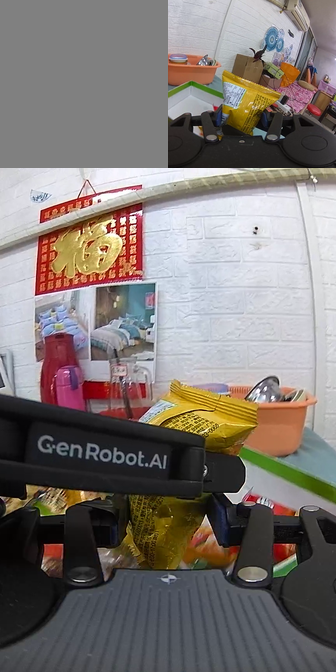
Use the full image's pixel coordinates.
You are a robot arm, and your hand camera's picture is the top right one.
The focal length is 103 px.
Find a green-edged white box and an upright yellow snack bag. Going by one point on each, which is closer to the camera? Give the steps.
Green-edged white box: at (189, 97), depth: about 38.4 cm
Upright yellow snack bag: at (247, 99), depth: about 12.3 cm
Depths: 12.3 < 38.4
Answer: upright yellow snack bag
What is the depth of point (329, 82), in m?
2.282
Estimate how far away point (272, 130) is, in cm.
6.7
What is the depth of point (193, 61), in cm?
63.3
